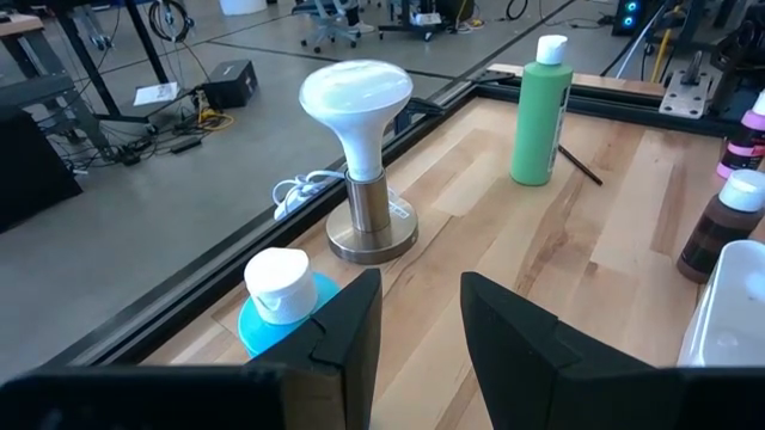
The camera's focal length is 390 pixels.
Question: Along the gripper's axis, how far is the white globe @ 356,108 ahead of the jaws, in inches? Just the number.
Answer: 8.2

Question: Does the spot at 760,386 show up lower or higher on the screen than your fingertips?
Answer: lower

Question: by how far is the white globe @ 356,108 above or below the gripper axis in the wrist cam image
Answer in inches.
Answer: up 1.3

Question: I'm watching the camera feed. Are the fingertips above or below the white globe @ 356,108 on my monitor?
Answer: below

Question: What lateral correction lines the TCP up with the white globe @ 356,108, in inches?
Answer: left 1.3

